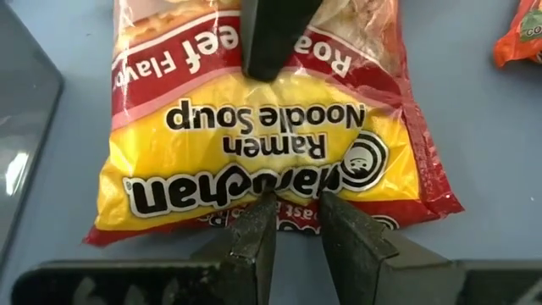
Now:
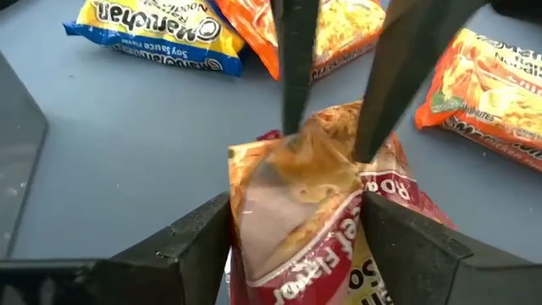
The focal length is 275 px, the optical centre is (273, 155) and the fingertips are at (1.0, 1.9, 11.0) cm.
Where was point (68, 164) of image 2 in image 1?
[81, 123]
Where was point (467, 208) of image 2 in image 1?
out of view
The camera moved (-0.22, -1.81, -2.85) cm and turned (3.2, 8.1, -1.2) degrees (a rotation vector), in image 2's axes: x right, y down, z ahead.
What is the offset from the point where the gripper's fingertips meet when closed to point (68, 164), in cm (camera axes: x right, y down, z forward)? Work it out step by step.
In image 1: (81, 123)
Lens distortion: small
Corrected for the turn = (81, 123) rotated by (-3.2, -8.1, 1.2) degrees = (18, 131)
Disparity in x = 18 − 68 = -50 px
Pixels from centre = 18 − 273 = -255 px
Depth = (focal length × move right − pixels from centre × move ahead) ÷ disparity = (275 × (-0.22) − (-255) × (-2.85)) ÷ (-50) = (-60.5 − 726.75) ÷ (-50) = -787.25 ÷ (-50) = 15.7 cm
Right of the camera = (x − centre x) × depth ÷ focal length = (68 − 273) × 15.7 ÷ 275 = -11.7 cm
Down from the camera = (y − centre y) × depth ÷ focal length = (164 − 155) × 15.7 ÷ 275 = 0.5 cm
Offset = (right, down, depth) − fingertips = (-11.7, 0.5, 15.7) − (1.0, 1.9, 11.0) = (-12.7, -1.4, 4.7) cm
Would closing now pinch that exact spot? no
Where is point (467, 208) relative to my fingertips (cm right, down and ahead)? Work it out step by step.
In image 1: out of view, so can't triangulate
Estimated depth ≈ 16.7 cm
Right of the camera = (x − centre x) × depth ÷ focal length = (467 − 273) × 16.7 ÷ 275 = 11.8 cm
Down from the camera = (y − centre y) × depth ÷ focal length = (208 − 155) × 16.7 ÷ 275 = 3.2 cm
Offset = (right, down, depth) − fingertips = (11.8, 3.2, 16.7) − (1.0, 1.9, 11.0) = (10.8, 1.3, 5.7) cm
Would closing now pinch that exact spot? no
